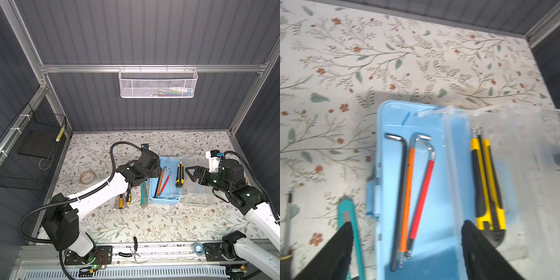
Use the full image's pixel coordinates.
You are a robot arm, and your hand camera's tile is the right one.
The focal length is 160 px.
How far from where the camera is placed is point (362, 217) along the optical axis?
9.52 inches

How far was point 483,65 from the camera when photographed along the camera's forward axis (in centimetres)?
45.6

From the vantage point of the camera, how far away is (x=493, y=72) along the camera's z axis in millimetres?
463

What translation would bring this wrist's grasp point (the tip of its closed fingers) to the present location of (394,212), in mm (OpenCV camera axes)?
(-35, 61, 165)

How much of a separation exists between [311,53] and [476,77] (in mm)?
388

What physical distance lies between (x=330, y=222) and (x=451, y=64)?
1.347 ft

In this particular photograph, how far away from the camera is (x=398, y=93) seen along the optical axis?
0.331m

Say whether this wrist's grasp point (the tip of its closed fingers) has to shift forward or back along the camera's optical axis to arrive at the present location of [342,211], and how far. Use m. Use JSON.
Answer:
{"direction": "forward", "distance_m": 0.134}

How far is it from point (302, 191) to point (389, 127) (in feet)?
0.551

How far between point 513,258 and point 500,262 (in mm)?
333

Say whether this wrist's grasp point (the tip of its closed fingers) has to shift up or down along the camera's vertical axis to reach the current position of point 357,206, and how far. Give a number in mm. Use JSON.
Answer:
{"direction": "down", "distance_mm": 48}

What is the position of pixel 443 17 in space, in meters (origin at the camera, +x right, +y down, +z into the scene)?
(0.068, -0.344, 0.480)

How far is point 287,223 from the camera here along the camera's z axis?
8.05 inches

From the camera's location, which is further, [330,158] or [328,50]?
[328,50]

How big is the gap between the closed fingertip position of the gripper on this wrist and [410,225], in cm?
18.8

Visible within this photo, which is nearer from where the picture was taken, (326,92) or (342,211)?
(342,211)

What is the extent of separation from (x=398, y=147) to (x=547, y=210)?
0.369 m

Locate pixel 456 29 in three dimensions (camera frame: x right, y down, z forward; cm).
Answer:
(10.3, -29.6, 46.2)

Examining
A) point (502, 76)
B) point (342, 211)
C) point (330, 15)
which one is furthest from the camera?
point (502, 76)

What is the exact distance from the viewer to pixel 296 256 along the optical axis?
0.199 meters

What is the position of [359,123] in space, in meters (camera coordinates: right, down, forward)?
(-0.114, -0.029, 0.282)

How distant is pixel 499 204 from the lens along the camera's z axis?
23.0 centimetres

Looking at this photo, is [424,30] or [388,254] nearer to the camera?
[388,254]

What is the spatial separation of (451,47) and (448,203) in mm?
369

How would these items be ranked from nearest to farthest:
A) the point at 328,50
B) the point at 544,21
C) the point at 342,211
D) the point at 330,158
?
the point at 342,211
the point at 330,158
the point at 328,50
the point at 544,21

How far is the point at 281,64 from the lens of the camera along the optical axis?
0.854ft

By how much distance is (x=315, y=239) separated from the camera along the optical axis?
0.695ft
